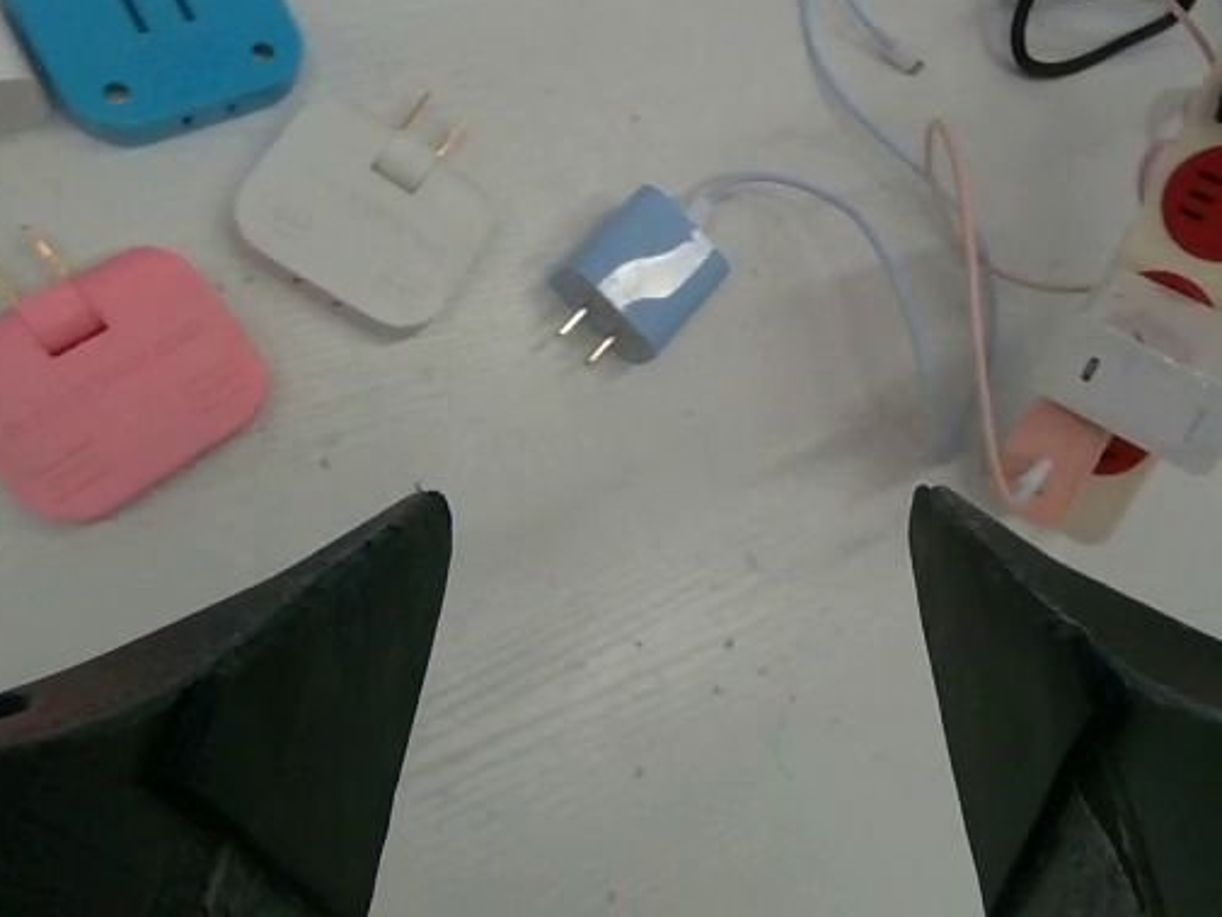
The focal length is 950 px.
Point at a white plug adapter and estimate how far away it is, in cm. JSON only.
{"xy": [361, 214], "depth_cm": 27.7}
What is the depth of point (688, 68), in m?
0.36
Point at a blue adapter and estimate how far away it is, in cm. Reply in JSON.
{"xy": [156, 27], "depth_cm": 25.9}
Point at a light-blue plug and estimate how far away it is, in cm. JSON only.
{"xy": [647, 269], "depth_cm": 30.4}
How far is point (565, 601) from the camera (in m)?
0.30
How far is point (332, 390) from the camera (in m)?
0.28
